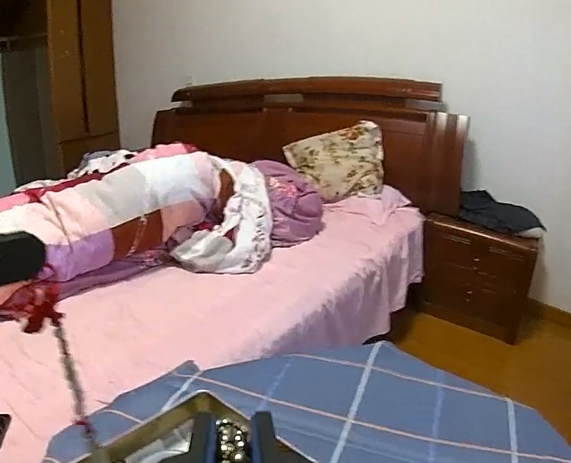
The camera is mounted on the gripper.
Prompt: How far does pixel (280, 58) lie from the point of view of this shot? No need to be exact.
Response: Depth: 229 cm.

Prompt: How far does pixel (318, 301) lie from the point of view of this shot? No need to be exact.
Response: Depth: 99 cm.

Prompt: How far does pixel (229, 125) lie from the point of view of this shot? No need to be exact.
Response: Depth: 238 cm.

